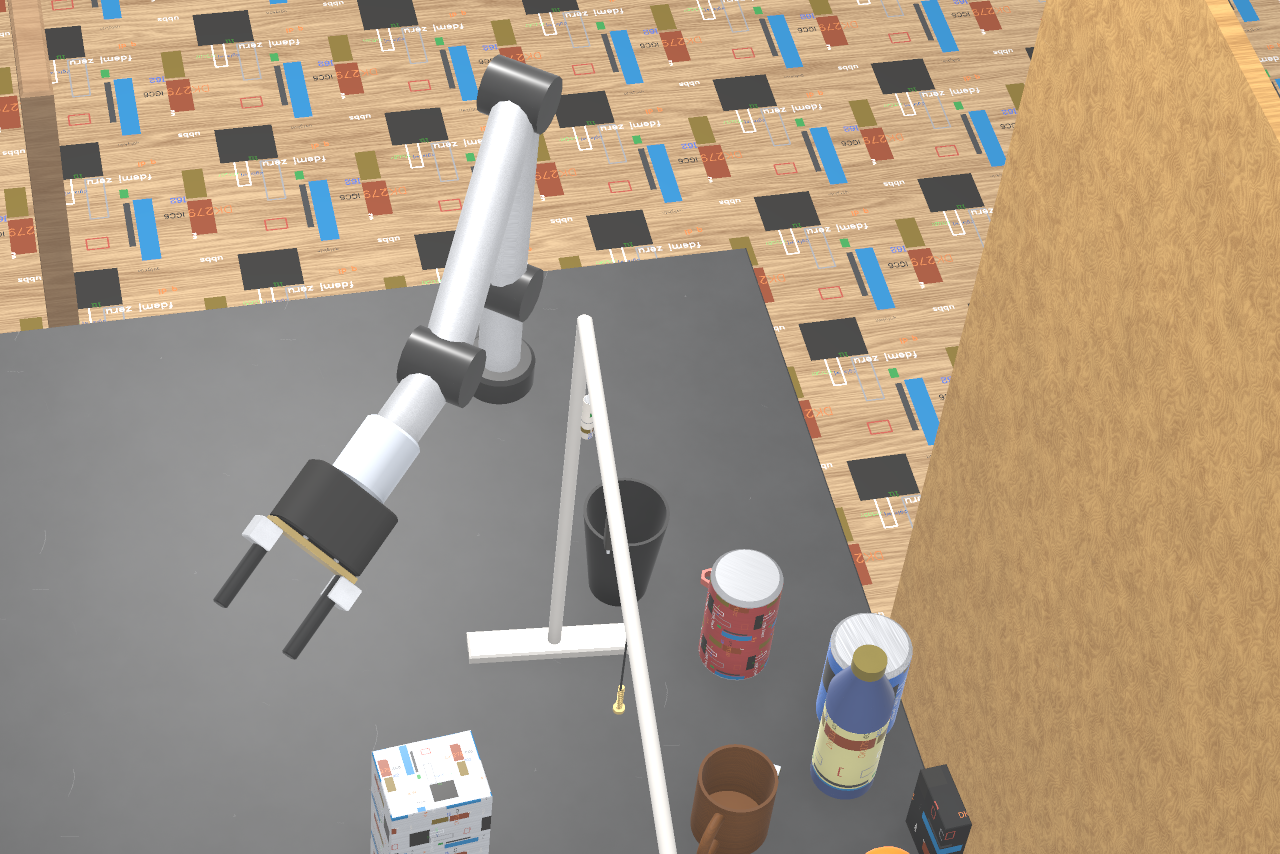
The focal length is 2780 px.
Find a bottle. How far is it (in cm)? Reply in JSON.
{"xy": [853, 726], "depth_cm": 241.3}
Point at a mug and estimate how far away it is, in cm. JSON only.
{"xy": [733, 800], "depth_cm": 248.7}
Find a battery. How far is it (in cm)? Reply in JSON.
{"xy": [586, 420], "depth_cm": 221.1}
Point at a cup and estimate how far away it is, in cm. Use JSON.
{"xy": [640, 532], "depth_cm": 261.7}
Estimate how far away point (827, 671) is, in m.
2.497
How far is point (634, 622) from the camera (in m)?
2.042
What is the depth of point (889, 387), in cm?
408.8
